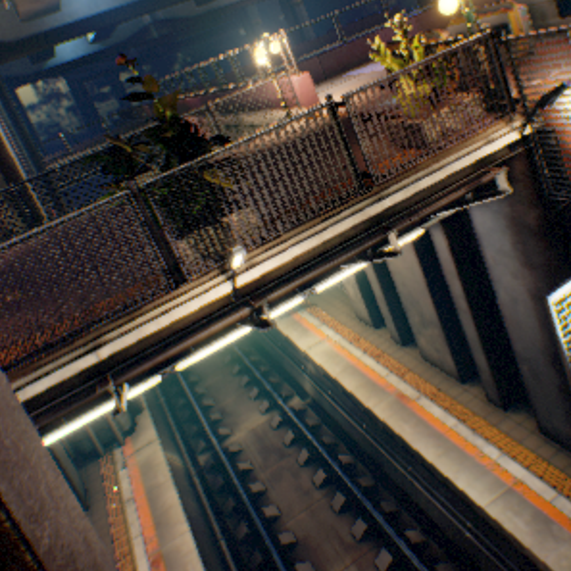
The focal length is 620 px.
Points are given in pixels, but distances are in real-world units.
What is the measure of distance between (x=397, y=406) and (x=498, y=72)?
335 inches

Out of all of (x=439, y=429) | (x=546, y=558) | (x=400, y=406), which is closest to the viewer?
(x=546, y=558)

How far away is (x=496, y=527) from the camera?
1075 cm

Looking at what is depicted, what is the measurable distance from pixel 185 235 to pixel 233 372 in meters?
15.0

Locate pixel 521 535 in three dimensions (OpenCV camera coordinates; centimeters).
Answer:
(376, 385, 1011)

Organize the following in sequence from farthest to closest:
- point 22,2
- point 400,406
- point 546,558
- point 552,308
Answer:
1. point 22,2
2. point 400,406
3. point 546,558
4. point 552,308

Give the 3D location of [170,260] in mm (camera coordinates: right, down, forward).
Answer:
(-1250, -316, 6974)

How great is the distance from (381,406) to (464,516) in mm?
3248

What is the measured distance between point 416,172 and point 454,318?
6305 millimetres

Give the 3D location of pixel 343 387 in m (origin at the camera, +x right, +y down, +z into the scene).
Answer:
(1.52, 2.47, 16.00)

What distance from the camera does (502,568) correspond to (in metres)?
10.7

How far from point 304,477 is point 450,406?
13.5 ft

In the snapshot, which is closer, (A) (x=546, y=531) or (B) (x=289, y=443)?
(A) (x=546, y=531)

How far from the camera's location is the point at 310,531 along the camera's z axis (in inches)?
546

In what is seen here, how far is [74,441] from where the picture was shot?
18.9m

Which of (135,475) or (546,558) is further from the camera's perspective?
(135,475)

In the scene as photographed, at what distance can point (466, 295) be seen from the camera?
11.6 metres

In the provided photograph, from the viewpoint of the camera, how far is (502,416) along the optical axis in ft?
41.0

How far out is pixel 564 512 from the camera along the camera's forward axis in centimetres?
1010

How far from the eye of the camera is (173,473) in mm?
16495

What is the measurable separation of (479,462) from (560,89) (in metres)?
7.39

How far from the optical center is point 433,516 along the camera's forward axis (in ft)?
41.8

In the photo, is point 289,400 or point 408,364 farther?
point 289,400
